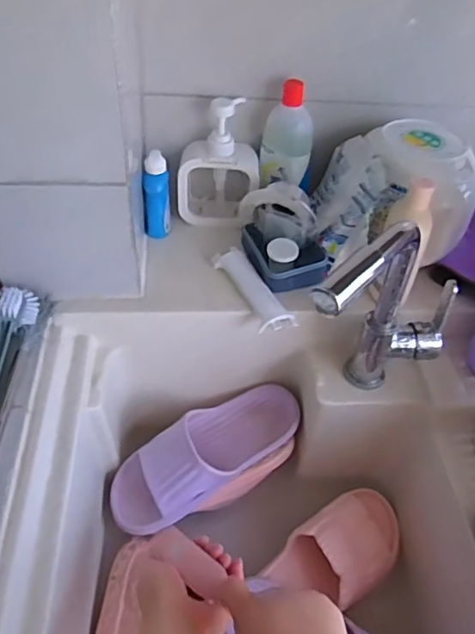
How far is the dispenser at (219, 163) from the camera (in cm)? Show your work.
Opposite edges: (218, 97), (217, 226)
Real span across the view ≈ 17.4 cm
Span in pixels = √((218 − 217)² + (226 − 97)²) = 129 px
Focal length ≈ 560 px
Depth = focal length × real span ÷ span in pixels = 560 × 17.4 ÷ 129 = 75.5 cm
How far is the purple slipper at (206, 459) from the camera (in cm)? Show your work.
Opposite edges: (110, 498), (301, 420)
Real span across the view ≈ 26.3 cm
Span in pixels = √((301 − 110)² + (498 − 420)²) = 206 px
Depth = focal length × real span ÷ span in pixels = 560 × 26.3 ÷ 206 = 71.5 cm
